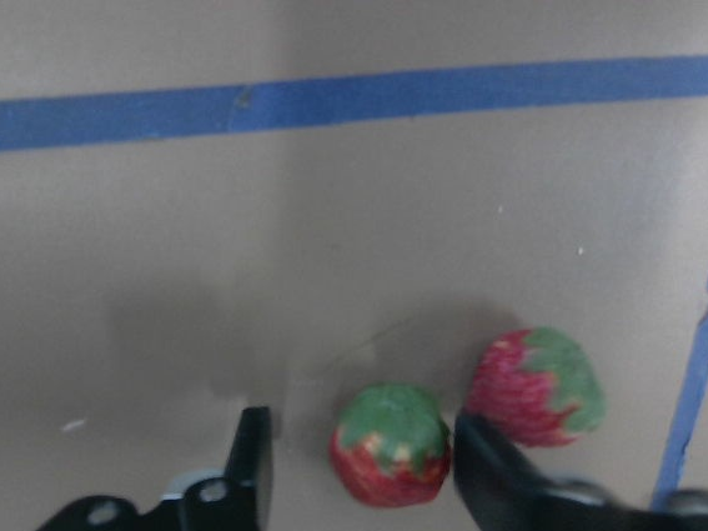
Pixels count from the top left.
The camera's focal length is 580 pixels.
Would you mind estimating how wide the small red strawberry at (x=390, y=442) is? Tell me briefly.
I'd say 3.0 cm.
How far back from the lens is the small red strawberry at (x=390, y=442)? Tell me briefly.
Roughly 13.9 cm from the viewpoint.
